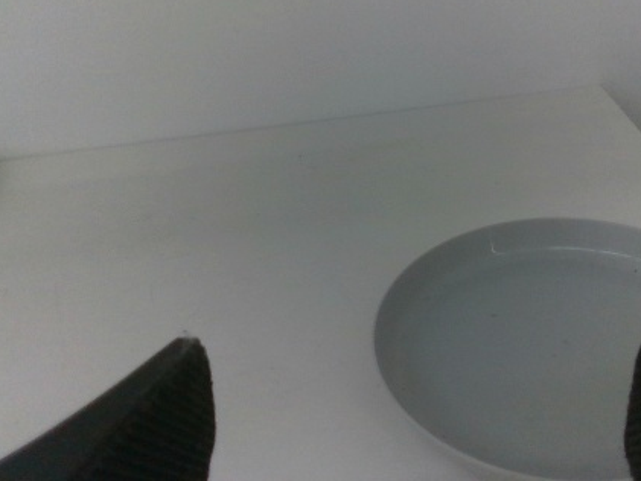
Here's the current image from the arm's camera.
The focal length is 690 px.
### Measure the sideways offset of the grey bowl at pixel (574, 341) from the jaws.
right: 93 mm

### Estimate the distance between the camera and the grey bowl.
355 mm

